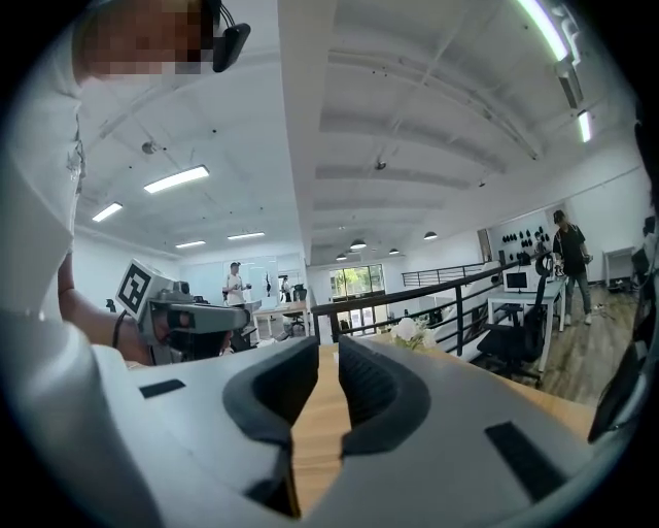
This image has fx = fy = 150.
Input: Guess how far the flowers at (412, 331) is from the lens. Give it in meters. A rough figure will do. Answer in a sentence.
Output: The camera sees the flowers at (412, 331) at a depth of 0.4 metres.
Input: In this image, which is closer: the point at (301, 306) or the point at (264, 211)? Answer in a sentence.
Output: Comparing the point at (301, 306) and the point at (264, 211), the smaller distance from the camera belongs to the point at (301, 306).
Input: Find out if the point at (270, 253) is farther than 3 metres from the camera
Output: yes
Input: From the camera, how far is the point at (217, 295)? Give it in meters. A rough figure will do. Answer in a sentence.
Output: Looking through the camera, the point at (217, 295) is about 5.2 metres away.
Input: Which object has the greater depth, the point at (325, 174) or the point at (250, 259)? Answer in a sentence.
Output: Ranking the point at (325, 174) and the point at (250, 259) by depth, the farther comes out as the point at (250, 259).
